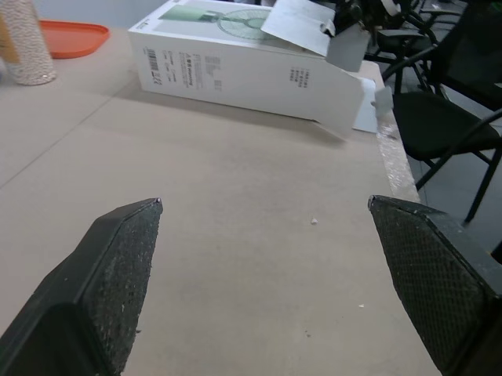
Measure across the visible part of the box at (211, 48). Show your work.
Actual size: about 28.8 cm
Edges: (129, 30), (360, 82)
Size in pixels = sqrt((360 - 129)^2 + (82 - 30)^2) = 237 px
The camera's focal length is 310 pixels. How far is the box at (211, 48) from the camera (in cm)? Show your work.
Distance = focal length * actual size / size in pixels = 310 * 28.8 / 237 = 37.7 cm
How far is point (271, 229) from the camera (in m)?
0.261
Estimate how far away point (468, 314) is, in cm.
6.1
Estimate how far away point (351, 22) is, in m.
0.436
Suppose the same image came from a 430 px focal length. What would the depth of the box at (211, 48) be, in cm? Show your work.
Distance = focal length * actual size / size in pixels = 430 * 28.8 / 237 = 52.3 cm
